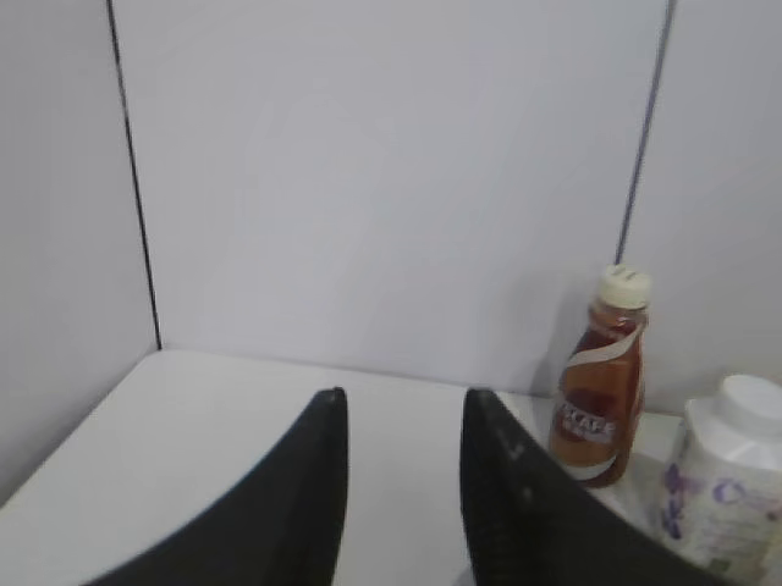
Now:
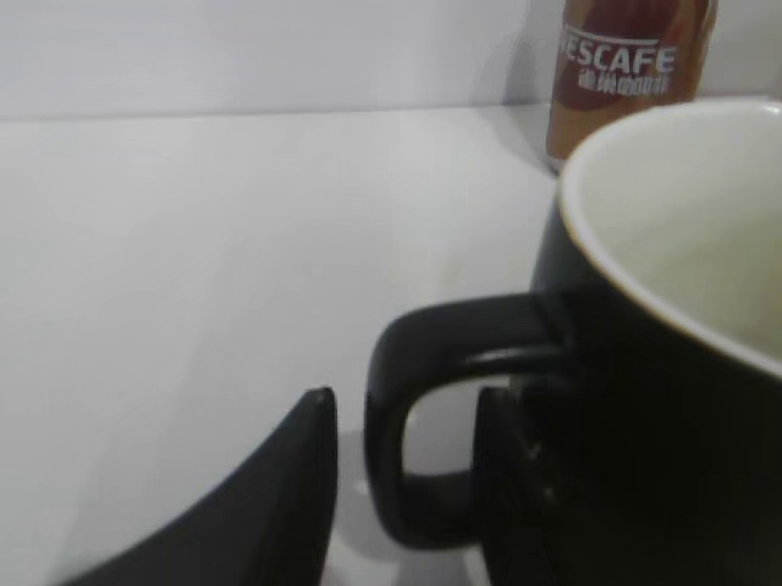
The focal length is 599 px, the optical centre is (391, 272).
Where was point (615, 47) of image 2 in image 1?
[582, 415]
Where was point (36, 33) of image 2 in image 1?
[258, 313]
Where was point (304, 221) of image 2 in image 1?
[398, 472]
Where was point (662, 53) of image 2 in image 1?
[607, 425]
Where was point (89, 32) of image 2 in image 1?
[289, 318]
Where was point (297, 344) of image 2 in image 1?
[389, 560]
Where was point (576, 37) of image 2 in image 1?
[562, 402]
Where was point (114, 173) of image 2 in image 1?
[290, 412]
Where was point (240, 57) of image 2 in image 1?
[371, 343]
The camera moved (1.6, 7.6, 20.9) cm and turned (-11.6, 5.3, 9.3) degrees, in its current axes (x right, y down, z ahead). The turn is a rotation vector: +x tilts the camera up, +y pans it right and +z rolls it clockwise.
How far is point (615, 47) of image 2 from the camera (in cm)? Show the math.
In image 1: (582, 415)
Lens distortion: small
Corrected for the turn = (582, 415) rotated by (11.6, -5.3, -9.3) degrees = (529, 263)
Parallax in y = 263 − 47 = 216 px
Pixels from centre = 263 − 272 = -9 px
Depth = (focal length × move down − pixels from centre × move ahead) ÷ parallax = (599 × 7.6 − (-9) × 20.9) ÷ 216 = (4552.4 − (-188.1)) ÷ 216 = 4740.5 ÷ 216 = 21.9 cm
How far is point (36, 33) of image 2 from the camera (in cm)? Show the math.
In image 1: (258, 313)
Lens distortion: small
Corrected for the turn = (258, 313) rotated by (11.6, -5.3, -9.3) degrees = (197, 217)
Parallax in y = 217 − 33 = 184 px
Pixels from centre = 217 − 272 = -55 px
Depth = (focal length × move down − pixels from centre × move ahead) ÷ parallax = (599 × 7.6 − (-55) × 20.9) ÷ 184 = (4552.4 − (-1149.5)) ÷ 184 = 5701.9 ÷ 184 = 31.0 cm
